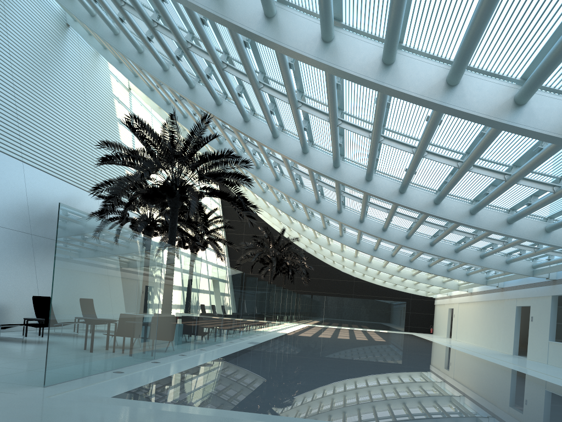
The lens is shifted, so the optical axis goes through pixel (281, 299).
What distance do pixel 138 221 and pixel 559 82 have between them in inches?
606

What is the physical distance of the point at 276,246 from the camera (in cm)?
3317

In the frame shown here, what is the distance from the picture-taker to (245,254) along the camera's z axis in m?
33.0

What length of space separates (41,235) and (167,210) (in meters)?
4.97

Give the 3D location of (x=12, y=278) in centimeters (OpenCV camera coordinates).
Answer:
(-846, -69, 1510)

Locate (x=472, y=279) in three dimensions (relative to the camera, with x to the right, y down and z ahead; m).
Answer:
(9.69, -1.05, 24.17)

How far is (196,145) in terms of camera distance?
1339cm

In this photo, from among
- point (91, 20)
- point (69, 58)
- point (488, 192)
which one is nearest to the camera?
point (488, 192)

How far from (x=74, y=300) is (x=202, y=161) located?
6.17 metres

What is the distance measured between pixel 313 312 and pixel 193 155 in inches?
1174

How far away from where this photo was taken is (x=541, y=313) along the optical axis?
19.1 meters

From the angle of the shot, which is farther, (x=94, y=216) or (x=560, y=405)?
(x=560, y=405)

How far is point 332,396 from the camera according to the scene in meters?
8.07

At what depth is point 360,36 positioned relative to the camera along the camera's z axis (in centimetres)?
702

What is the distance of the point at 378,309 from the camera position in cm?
4190

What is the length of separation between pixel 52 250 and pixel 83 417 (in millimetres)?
13869

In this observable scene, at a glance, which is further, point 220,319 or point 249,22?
point 220,319

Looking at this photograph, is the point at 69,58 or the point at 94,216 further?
the point at 69,58

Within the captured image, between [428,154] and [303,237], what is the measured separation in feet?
91.3

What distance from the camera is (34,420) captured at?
5.10 m

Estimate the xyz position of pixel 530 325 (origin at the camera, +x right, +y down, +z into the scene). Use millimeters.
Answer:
(10505, 1069, 20151)

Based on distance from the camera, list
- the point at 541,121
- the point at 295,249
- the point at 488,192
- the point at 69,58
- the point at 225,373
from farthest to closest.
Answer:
the point at 295,249, the point at 69,58, the point at 488,192, the point at 225,373, the point at 541,121

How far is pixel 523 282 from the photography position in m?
21.3
